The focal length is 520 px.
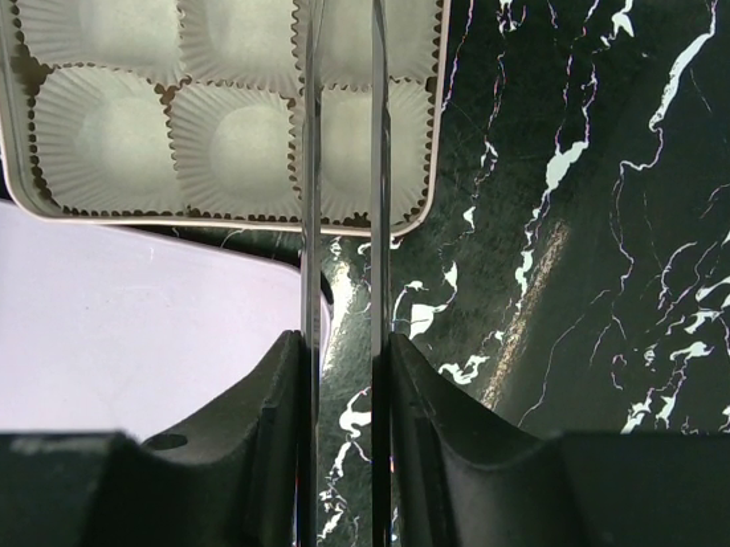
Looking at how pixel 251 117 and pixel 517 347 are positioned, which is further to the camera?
pixel 517 347

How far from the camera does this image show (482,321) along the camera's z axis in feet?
0.964

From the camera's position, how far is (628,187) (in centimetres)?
27.2

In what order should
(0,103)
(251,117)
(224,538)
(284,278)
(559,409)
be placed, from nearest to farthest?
(224,538)
(0,103)
(251,117)
(284,278)
(559,409)

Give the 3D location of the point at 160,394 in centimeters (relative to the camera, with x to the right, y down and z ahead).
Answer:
(-12.2, 7.2, 30.4)

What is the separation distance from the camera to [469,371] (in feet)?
0.994

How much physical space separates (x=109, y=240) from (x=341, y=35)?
0.162 m

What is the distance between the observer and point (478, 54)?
0.830ft

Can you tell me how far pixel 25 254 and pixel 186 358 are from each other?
10.4 cm

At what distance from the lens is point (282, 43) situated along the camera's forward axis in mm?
242

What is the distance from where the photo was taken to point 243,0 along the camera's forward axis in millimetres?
234

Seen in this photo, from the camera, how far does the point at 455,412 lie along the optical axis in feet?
0.288

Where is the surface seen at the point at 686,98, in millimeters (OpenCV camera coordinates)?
(160, -87, 259)

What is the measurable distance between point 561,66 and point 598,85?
21 millimetres

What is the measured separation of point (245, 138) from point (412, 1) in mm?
99

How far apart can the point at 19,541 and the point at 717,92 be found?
318 mm

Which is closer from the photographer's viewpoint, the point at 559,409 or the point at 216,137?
the point at 216,137

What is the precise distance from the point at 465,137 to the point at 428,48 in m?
0.057

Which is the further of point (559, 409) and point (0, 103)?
point (559, 409)

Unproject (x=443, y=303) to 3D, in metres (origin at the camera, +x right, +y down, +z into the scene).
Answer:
(0.043, 0.017, 0.291)

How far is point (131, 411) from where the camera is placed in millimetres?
307

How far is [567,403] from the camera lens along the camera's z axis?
1.015 ft

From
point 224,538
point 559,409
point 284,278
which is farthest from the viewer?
point 559,409
